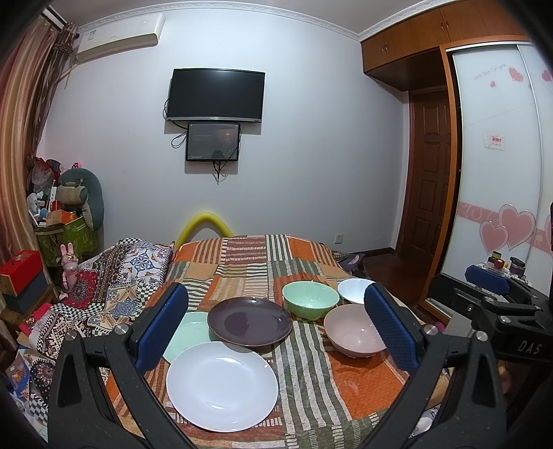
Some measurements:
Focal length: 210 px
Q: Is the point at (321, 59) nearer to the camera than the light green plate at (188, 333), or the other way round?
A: The light green plate at (188, 333) is closer to the camera.
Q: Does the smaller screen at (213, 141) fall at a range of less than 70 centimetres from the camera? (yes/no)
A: no
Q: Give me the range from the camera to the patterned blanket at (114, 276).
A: Approximately 64.6 centimetres.
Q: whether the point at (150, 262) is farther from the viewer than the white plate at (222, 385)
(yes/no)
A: yes
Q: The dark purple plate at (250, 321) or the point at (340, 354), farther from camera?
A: The dark purple plate at (250, 321).
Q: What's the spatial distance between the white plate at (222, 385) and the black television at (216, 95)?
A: About 163.6 centimetres, straight-line.
